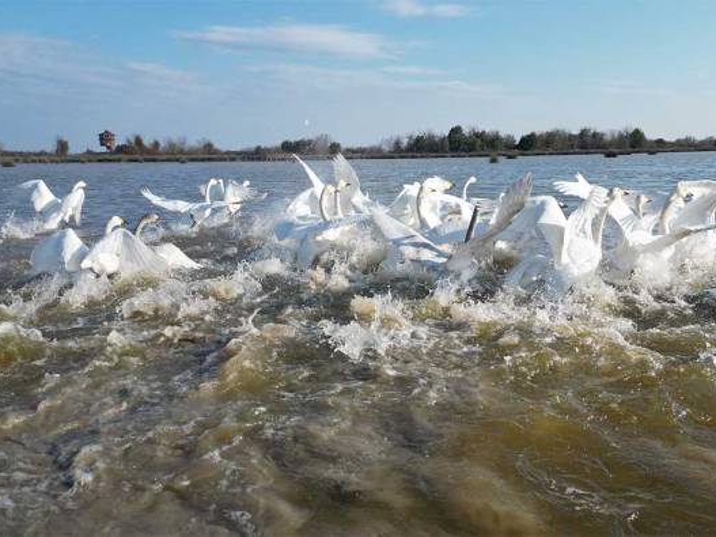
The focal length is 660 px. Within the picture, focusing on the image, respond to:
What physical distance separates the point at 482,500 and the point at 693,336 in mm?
3732

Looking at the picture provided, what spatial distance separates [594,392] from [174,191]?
89.9 feet

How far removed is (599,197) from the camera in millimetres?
8693

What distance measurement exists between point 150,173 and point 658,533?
50.5 m

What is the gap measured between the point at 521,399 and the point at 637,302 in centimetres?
343

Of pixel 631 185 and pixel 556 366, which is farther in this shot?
pixel 631 185

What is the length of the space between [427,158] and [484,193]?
174 ft

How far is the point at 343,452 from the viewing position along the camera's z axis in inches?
158

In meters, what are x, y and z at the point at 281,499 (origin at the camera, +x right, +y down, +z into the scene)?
(-0.40, 1.21, 3.48)

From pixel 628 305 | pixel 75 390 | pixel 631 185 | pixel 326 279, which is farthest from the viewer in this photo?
pixel 631 185

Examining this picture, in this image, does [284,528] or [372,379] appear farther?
[372,379]

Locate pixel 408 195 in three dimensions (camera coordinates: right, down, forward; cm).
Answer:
(94, -136, 1236)

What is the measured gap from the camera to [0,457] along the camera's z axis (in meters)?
4.00

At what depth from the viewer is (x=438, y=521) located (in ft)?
10.8

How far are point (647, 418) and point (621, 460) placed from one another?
71 centimetres

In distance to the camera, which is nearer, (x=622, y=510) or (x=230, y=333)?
(x=622, y=510)

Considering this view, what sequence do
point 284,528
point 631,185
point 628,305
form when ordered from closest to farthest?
point 284,528 < point 628,305 < point 631,185

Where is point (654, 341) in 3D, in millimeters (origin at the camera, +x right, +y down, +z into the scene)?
(2718, 673, 6093)

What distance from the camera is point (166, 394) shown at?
5.01 meters

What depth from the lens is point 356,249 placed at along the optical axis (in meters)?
10.3

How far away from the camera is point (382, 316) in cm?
698

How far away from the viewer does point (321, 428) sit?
436cm

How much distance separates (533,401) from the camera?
15.6 ft
